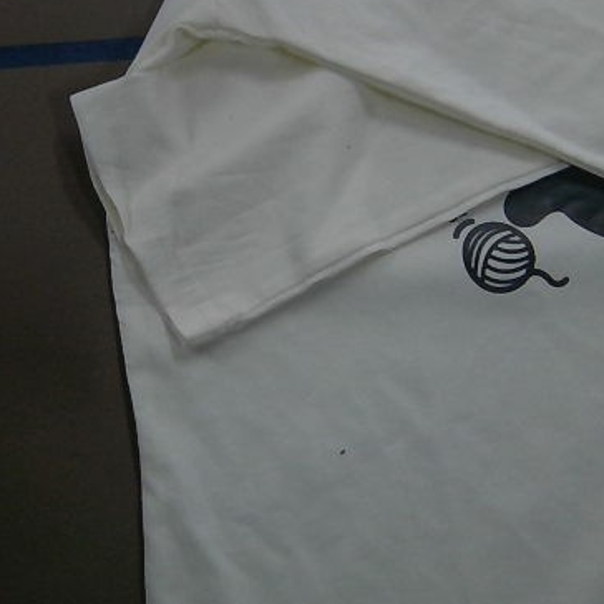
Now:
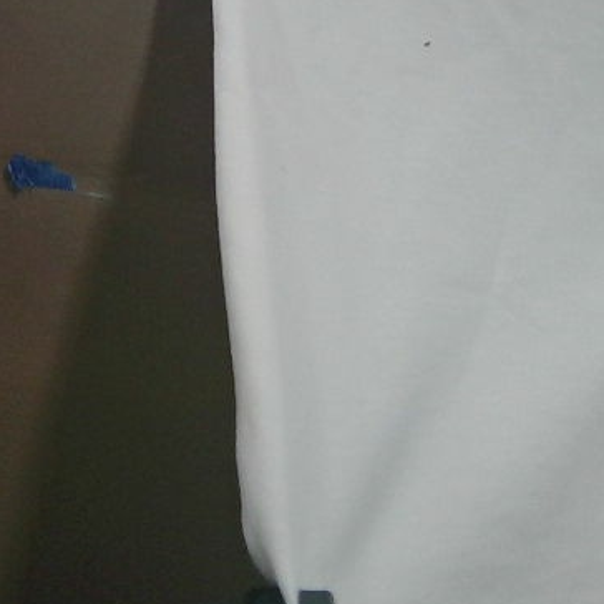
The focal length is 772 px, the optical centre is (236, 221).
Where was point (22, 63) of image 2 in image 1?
out of view
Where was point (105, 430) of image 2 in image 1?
out of view
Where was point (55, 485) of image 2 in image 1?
out of view
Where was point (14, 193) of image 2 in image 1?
out of view
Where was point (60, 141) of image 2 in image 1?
out of view
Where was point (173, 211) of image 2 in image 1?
out of view
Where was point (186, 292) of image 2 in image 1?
out of view
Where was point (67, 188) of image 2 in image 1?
out of view
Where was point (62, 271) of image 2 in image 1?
out of view
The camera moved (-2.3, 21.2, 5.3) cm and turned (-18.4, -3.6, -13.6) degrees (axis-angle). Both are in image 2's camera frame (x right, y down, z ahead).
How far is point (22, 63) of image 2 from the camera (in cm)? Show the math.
Match in image 1: out of view, so can't triangulate
Depth ~ 27.6 cm
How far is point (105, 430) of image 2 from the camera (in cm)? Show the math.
Match in image 1: out of view, so can't triangulate
Depth ~ 28.3 cm
